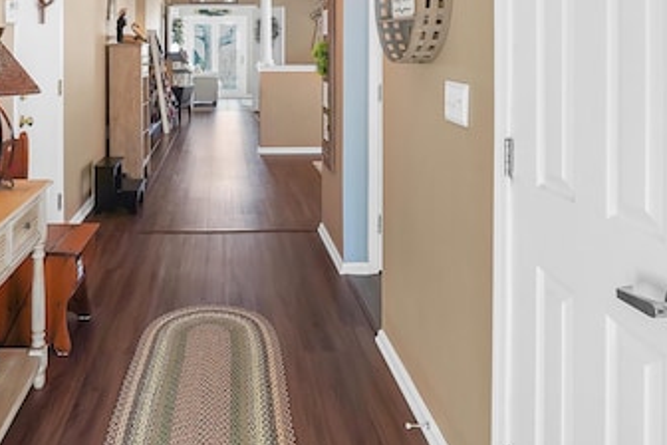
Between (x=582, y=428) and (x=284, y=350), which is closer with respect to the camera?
(x=582, y=428)

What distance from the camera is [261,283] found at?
415cm

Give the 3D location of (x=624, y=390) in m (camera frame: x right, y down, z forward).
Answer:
(0.52, 0.30, 1.39)

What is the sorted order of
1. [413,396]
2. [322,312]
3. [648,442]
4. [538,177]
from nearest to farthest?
1. [648,442]
2. [538,177]
3. [413,396]
4. [322,312]

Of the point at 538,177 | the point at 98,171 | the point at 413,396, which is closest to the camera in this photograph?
the point at 538,177

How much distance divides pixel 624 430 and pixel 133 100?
223 inches

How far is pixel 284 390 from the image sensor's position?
9.46 ft

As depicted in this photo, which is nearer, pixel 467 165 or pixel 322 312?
pixel 467 165

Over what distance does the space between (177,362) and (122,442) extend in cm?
64

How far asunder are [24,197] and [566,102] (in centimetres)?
189

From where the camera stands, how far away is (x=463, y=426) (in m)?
2.28

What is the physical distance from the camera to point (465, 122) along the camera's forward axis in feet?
7.11

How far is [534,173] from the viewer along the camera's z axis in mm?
1719

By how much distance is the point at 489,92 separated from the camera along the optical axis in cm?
197

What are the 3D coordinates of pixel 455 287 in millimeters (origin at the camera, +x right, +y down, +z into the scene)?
(380, 198, 2334)

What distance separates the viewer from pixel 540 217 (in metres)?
1.70

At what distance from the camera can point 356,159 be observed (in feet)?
14.1

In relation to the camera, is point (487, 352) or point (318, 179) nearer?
point (487, 352)

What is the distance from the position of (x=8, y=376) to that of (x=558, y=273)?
201cm

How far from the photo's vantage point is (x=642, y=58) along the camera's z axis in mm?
1266

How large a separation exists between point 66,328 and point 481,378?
6.17 feet

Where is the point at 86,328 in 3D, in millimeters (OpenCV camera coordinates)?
(-1212, 520, 3372)

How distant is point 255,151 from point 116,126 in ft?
9.49
